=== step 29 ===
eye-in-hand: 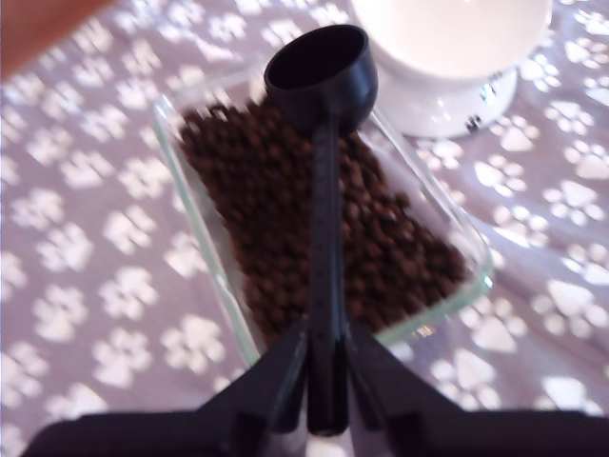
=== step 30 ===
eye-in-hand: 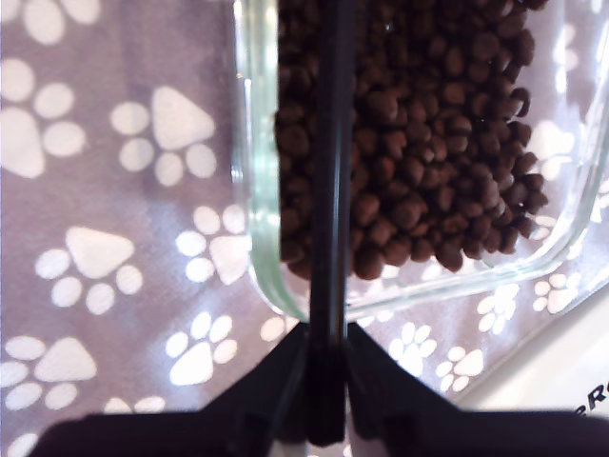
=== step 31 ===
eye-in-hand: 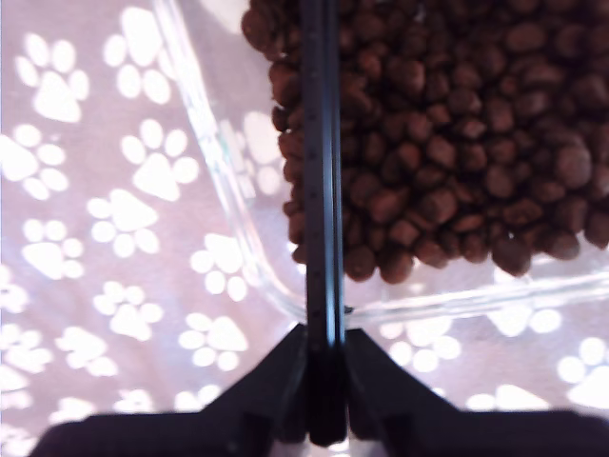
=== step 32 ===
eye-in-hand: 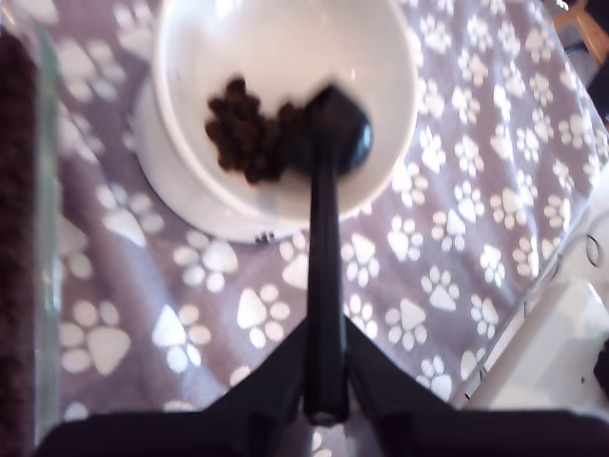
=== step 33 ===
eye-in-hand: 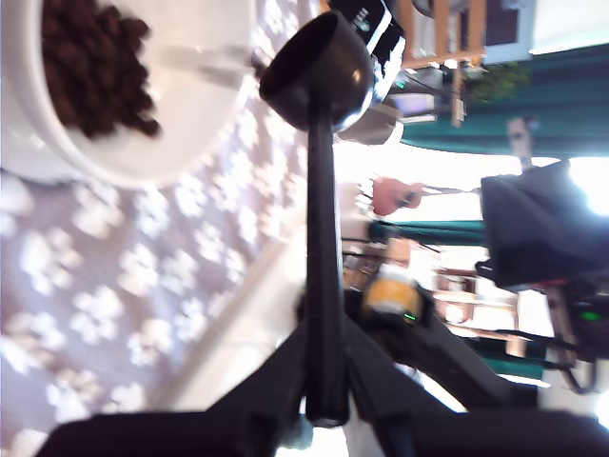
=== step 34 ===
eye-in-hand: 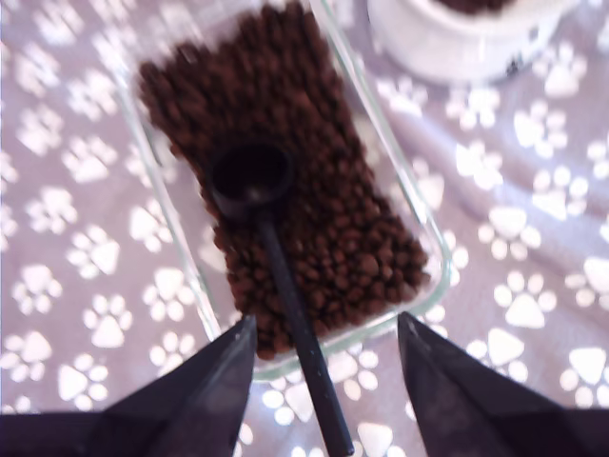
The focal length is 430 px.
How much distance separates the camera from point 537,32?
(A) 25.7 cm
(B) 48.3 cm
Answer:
A
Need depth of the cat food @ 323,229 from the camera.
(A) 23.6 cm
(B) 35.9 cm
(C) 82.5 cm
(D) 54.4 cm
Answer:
A
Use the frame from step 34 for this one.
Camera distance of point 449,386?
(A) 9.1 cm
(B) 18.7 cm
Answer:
A
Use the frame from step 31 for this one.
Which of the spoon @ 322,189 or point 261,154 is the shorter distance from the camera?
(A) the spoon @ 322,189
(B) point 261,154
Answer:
A
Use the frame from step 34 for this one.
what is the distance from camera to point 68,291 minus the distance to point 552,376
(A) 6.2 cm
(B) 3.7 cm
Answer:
B
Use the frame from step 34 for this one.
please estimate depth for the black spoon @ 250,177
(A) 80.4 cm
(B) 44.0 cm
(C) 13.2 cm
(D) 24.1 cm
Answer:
D
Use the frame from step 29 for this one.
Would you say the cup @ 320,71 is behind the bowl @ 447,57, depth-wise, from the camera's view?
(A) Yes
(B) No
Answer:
B
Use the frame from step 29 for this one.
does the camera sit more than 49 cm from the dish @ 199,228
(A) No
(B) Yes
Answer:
A
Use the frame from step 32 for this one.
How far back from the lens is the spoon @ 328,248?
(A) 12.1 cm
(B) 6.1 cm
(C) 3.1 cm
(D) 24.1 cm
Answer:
A
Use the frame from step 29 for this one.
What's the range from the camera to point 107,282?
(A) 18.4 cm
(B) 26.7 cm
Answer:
B
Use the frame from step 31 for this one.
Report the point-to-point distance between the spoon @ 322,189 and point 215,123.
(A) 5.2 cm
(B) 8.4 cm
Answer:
B
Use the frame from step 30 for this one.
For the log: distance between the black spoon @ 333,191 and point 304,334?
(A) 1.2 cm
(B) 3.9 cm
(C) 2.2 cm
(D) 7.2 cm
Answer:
B
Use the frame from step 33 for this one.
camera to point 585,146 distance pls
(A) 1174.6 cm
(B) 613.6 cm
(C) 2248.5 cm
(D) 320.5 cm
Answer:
D
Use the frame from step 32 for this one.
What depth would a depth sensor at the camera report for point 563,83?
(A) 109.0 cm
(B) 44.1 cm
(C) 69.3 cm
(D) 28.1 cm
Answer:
B
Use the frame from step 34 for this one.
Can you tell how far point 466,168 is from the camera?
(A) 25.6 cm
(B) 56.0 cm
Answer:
A
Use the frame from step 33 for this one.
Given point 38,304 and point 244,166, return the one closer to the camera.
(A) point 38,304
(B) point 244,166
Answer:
A
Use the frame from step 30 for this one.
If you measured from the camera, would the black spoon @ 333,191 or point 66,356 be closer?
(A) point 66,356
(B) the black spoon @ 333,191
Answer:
B
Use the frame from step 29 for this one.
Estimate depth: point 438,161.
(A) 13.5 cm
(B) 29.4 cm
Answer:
B
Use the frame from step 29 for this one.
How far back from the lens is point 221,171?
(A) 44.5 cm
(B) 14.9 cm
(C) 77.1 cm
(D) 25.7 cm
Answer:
D
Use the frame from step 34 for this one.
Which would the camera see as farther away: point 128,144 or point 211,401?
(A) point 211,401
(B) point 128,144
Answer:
B
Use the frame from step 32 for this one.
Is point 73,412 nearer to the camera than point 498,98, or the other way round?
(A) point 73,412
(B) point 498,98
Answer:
A
